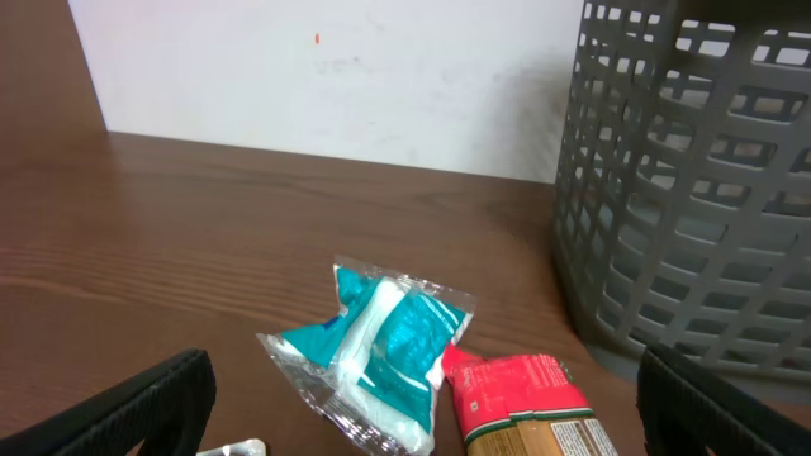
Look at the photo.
Which is closer, the dark grey lattice basket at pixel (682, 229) or the blue-and-white pack, to the gripper fingertips?
The blue-and-white pack.
